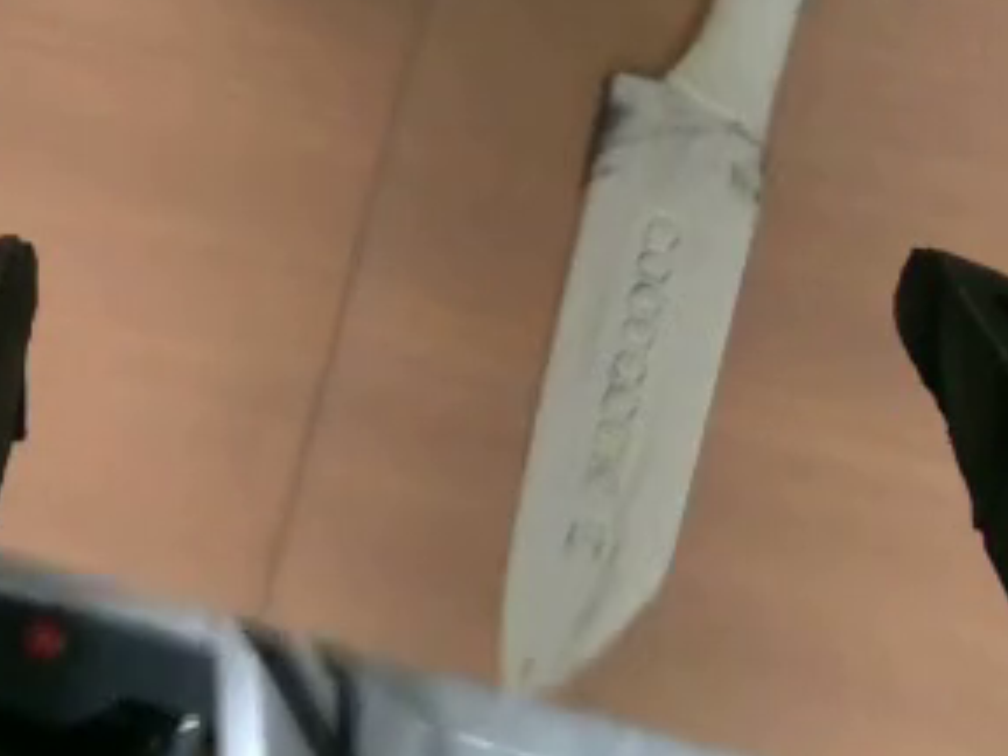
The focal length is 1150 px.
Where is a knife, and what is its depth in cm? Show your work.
Position in the image: (680, 309)
Opposite edges: (590, 168), (760, 211)
Span in the image = √((760 - 590)² + (211 - 168)²) = 175 px
True span ≈ 4.6 cm
Distance from the camera = focal length · true span / span in the image = 1150 · 4.6 / 175 = 30.2 cm
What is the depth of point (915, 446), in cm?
30.5
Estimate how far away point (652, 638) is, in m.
0.299
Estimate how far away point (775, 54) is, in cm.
30.7
